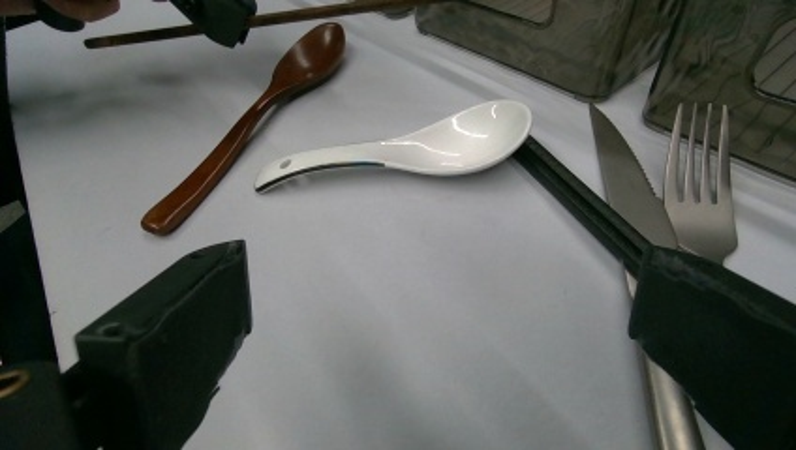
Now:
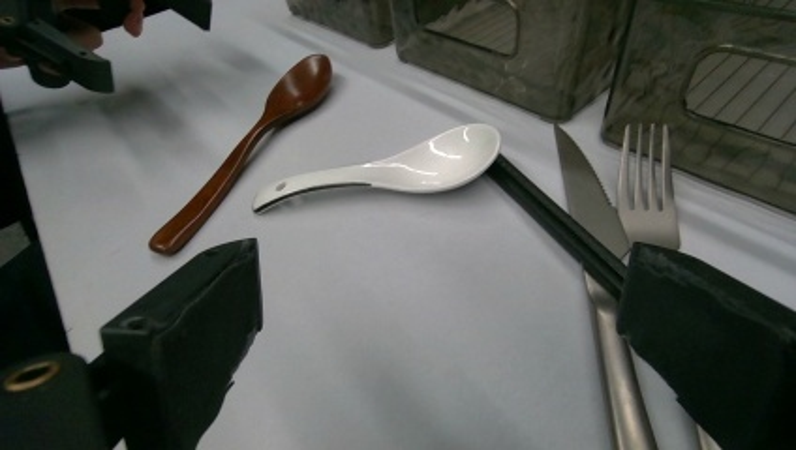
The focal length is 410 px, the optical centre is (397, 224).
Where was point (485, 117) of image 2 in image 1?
[512, 94]
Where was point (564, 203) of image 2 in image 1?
[601, 192]
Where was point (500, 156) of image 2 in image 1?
[529, 137]
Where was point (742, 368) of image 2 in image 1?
on the gripper
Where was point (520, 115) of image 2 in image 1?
[551, 93]
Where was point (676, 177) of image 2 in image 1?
[733, 166]
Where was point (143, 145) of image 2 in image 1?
[143, 116]
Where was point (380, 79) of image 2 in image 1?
[397, 51]
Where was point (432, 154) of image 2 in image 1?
[454, 133]
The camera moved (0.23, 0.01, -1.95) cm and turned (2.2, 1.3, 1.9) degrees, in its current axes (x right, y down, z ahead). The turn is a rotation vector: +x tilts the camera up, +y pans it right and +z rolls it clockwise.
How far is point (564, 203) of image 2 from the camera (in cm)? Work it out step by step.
In image 1: (601, 192)
Lens distortion: small
With the camera's turn undone = (601, 192) rotated by (-2.2, -1.3, -1.9) degrees = (588, 202)
Parallax in x = 588 - 564 = 24 px
Pixels from centre = 588 - 397 = 191 px
Depth = (focal length × move right - pixels from centre × move ahead) / parallax = (410 × 0.23 - 191 × (-1.95)) / 24 = (94.3 - (-372.45)) / 24 = 466.75 / 24 = 19.4 cm
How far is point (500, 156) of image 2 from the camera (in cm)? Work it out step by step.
In image 1: (529, 137)
Lens distortion: small
With the camera's turn undone = (529, 137) rotated by (-2.2, -1.3, -1.9) degrees = (515, 150)
Parallax in x = 515 - 500 = 15 px
Pixels from centre = 515 - 397 = 118 px
Depth = (focal length × move right - pixels from centre × move ahead) / parallax = (410 × 0.23 - 118 × (-1.95)) / 15 = (94.3 - (-230.1)) / 15 = 324.4 / 15 = 21.6 cm
